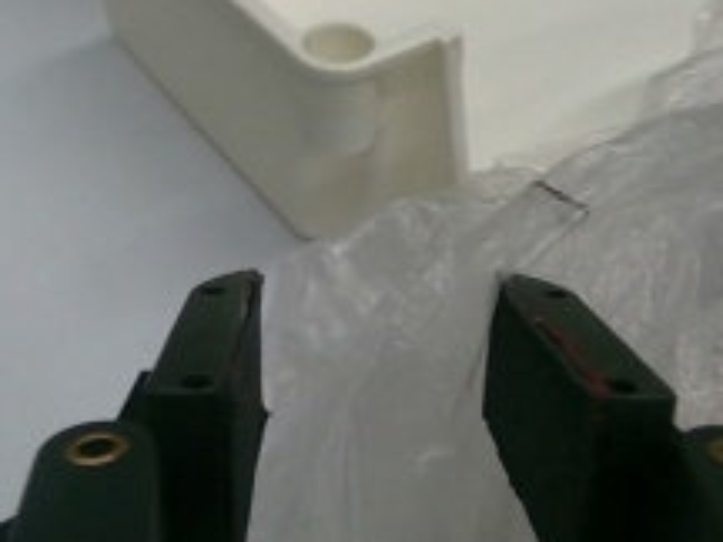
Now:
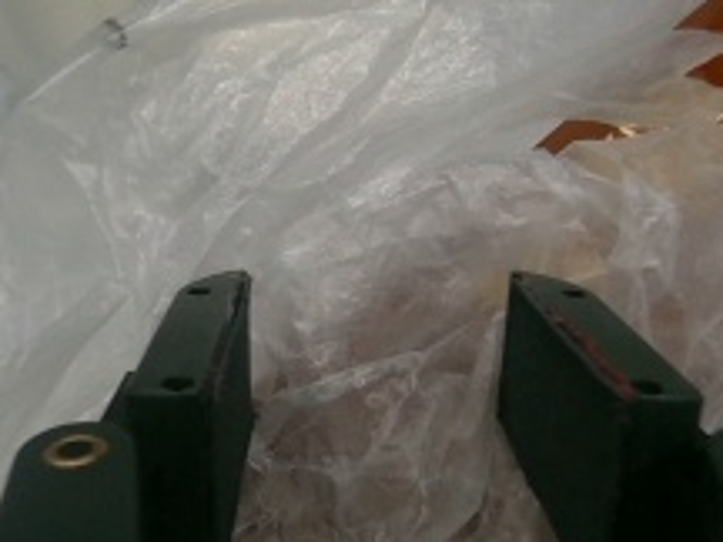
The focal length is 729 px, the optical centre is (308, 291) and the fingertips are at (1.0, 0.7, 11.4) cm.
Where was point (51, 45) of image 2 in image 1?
[338, 145]
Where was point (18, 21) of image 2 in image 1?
[309, 118]
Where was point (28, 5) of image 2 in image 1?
[329, 107]
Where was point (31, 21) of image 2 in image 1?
[326, 121]
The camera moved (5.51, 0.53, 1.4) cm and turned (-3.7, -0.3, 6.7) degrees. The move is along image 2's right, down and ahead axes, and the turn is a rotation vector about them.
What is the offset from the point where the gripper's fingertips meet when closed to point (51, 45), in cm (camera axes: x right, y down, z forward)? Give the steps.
Same point in image 1: (338, 145)
Lens distortion: small
With the camera's turn undone = (338, 145) rotated by (3.7, 0.3, -6.7) degrees = (322, 93)
Disparity in x = 322 - 51 = 271 px
Pixels from centre = 322 - 308 = 14 px
Depth = (focal length * move right - pixels from centre * move ahead) / disparity = (729 * 5.51 - 14 * 1.4) / 271 = (4016.79 - 19.6) / 271 = 3997.19 / 271 = 14.7 cm
Right of the camera = (x - centre x) * depth / focal length = (51 - 308) * 14.7 / 729 = -5.2 cm
Down from the camera = (y - centre y) * depth / focal length = (45 - 291) * 14.7 / 729 = -5.0 cm
From the fingertips = (right, down, depth) - fingertips = (-5.2, -5.0, 14.7) - (1.0, 0.7, 11.4) = (-6.2, -5.7, 3.3) cm
Between the fingers? no
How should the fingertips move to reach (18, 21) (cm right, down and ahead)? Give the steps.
Same point in image 1: (309, 118)
Lens distortion: small
With the camera's turn undone = (309, 118) rotated by (3.7, 0.3, -6.7) degrees = (290, 68)
Disparity in x = 290 - 18 = 272 px
Pixels from centre = 290 - 308 = -18 px
Depth = (focal length * move right - pixels from centre * move ahead) / disparity = (729 * 5.51 - (-18) * 1.4) / 272 = (4016.79 - (-25.2)) / 272 = 4041.99 / 272 = 14.9 cm
Right of the camera = (x - centre x) * depth / focal length = (18 - 308) * 14.9 / 729 = -5.9 cm
Down from the camera = (y - centre y) * depth / focal length = (21 - 291) * 14.9 / 729 = -5.5 cm
From the fingertips = (right, down, depth) - fingertips = (-5.9, -5.5, 14.9) - (1.0, 0.7, 11.4) = (-6.9, -6.2, 3.5) cm
Between the fingers? no
